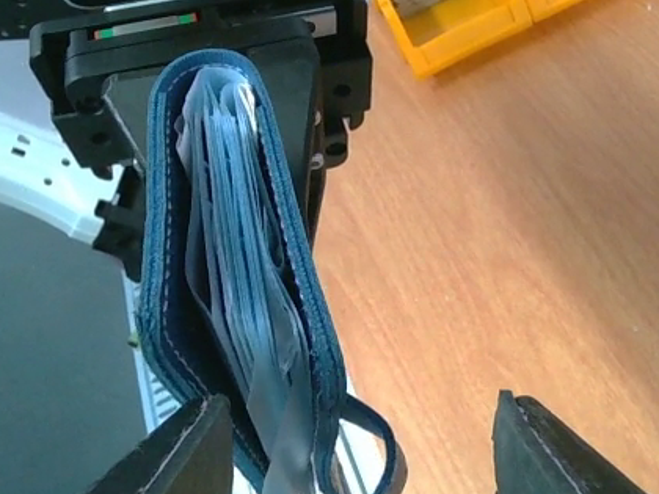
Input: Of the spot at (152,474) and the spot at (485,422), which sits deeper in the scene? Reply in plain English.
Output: The spot at (485,422), I'd say.
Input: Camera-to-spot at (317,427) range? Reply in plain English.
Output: 10.9 cm or so.
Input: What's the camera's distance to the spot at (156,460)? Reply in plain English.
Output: Depth: 7.2 cm.
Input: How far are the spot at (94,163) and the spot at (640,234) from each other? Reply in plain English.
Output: Estimated: 39.6 cm.
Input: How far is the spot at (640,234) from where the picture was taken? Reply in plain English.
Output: Depth: 45.2 cm.
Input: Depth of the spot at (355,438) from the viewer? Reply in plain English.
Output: It's roughly 46.3 cm from the lens.
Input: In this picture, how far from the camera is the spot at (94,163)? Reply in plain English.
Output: Close to 20.9 cm.
